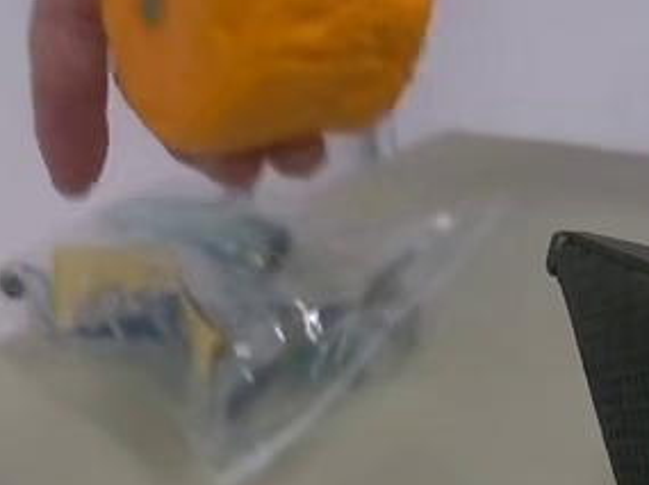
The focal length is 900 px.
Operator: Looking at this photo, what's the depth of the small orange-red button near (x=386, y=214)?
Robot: No small orange-red button in view
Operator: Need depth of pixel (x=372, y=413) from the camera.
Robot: 48.0 centimeters
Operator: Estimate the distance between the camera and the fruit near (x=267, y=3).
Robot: 14.0 centimeters
